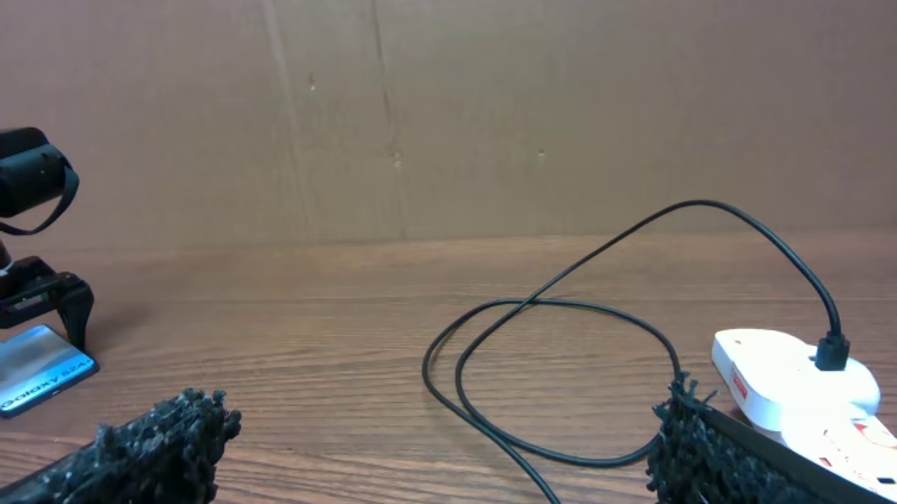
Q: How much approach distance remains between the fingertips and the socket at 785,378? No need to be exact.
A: 148 mm
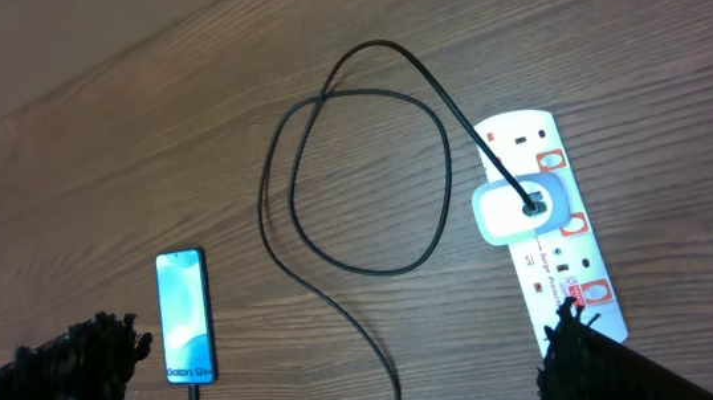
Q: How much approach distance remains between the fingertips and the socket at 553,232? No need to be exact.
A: 230 mm
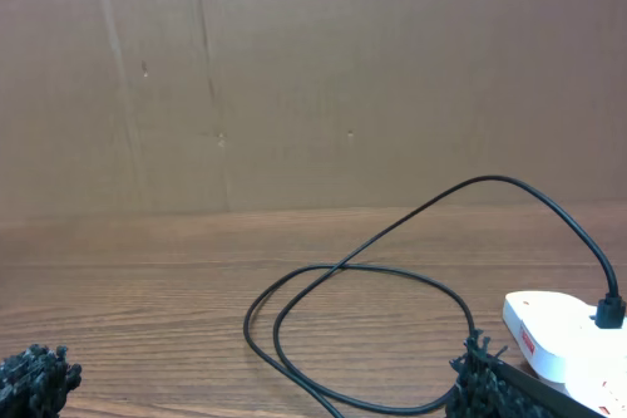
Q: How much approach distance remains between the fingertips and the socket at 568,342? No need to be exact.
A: 143 mm
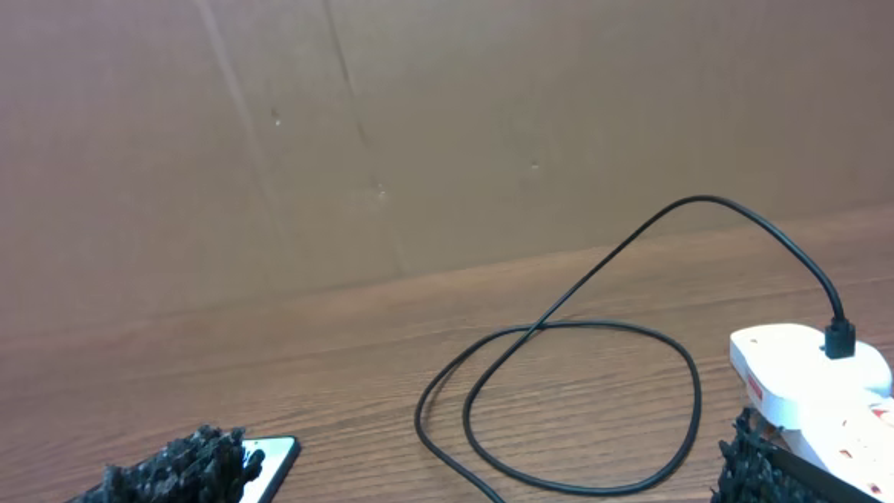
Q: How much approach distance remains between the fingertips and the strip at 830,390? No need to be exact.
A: 151 mm
